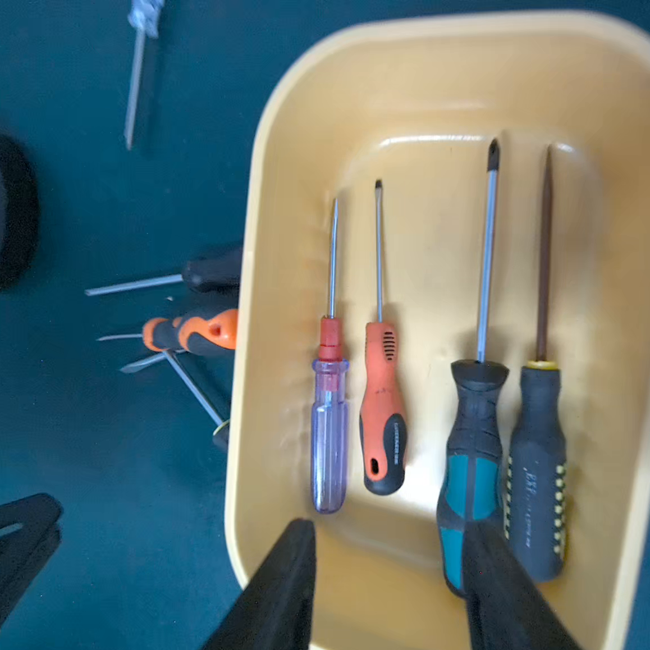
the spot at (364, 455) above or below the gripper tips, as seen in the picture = above
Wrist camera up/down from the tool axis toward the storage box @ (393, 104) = up
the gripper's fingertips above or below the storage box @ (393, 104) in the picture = below
